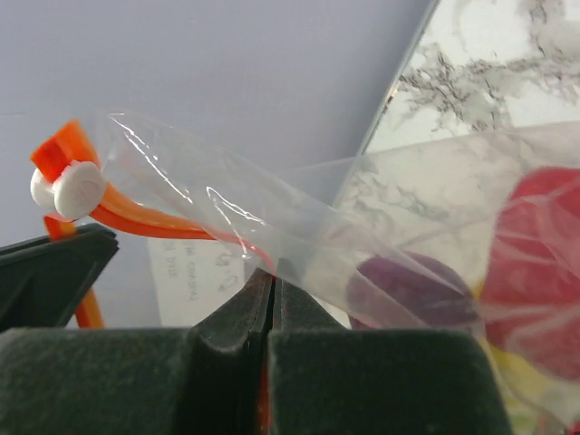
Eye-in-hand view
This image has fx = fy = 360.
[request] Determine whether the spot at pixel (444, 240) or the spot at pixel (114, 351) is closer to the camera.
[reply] spot at pixel (114, 351)
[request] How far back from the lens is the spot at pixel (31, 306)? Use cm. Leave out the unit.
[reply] 15.6
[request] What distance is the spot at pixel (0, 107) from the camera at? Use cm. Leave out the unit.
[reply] 35.7
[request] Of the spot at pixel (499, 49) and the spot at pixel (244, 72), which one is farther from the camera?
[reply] spot at pixel (244, 72)
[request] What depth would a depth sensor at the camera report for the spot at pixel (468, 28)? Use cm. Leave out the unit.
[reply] 38.2
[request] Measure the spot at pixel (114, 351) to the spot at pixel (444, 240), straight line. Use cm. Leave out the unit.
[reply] 37.5
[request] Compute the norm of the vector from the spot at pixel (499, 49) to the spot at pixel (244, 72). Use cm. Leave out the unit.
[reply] 27.7
